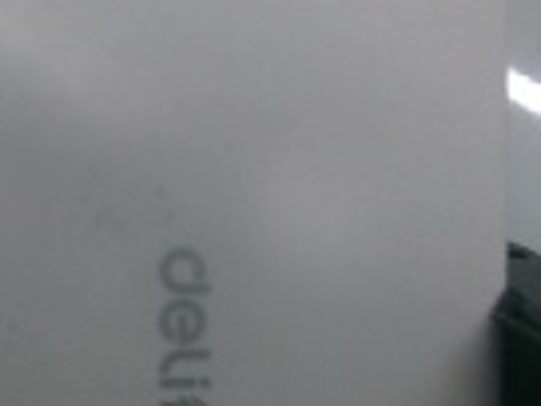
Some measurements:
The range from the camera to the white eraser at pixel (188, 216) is 3.2 inches.
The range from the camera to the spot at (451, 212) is 3.5 inches.
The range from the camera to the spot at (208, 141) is 3.3 inches.
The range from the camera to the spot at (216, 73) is 3.3 inches.
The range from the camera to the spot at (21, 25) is 3.2 inches.
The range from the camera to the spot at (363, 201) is 3.4 inches.
